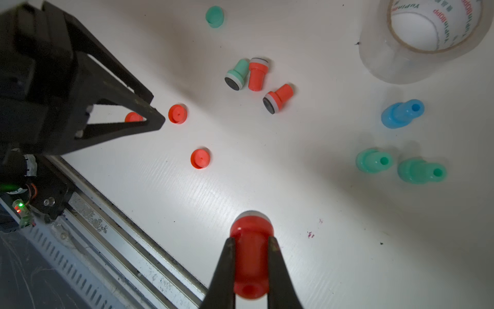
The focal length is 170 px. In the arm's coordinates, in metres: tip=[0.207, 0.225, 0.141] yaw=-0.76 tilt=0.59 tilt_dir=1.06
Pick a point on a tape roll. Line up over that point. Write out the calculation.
Tape roll: at (415, 34)
Going straight down, the gripper lands at: (268, 204)
Offset right in the picture ~ 0.179 m
Offset up in the picture ~ 0.195 m
Picture right, in the arm's axes = (cos(yaw), sin(yaw)) = (cos(-0.76), sin(-0.76)) = (0.725, -0.689)
Picture up, in the arm's axes = (-sin(yaw), cos(yaw)) = (0.689, 0.725)
Move = offset right * picture right + offset up * picture up = 0.179 * (0.725, -0.689) + 0.195 * (0.689, 0.725) = (0.264, 0.018) m
Goal = tip + move = (0.207, 0.225) + (0.264, 0.018) = (0.471, 0.243) m
Distance to move = sqrt(0.264**2 + 0.018**2) = 0.265 m
Lined up already (within 0.02 m)? 0.265 >= 0.02, so no
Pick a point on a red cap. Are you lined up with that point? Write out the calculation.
Red cap: at (177, 113)
Going straight down, the gripper lands at: (268, 204)
Offset right in the picture ~ -0.133 m
Offset up in the picture ~ 0.120 m
Picture right, in the arm's axes = (cos(yaw), sin(yaw)) = (cos(-0.76), sin(-0.76)) = (0.725, -0.689)
Picture up, in the arm's axes = (-sin(yaw), cos(yaw)) = (0.689, 0.725)
Move = offset right * picture right + offset up * picture up = -0.133 * (0.725, -0.689) + 0.120 * (0.689, 0.725) = (-0.014, 0.179) m
Goal = tip + move = (0.207, 0.225) + (-0.014, 0.179) = (0.193, 0.404) m
Distance to move = sqrt((-0.014)**2 + 0.179**2) = 0.180 m
Lined up (within 0.02 m)? 0.180 >= 0.02, so no
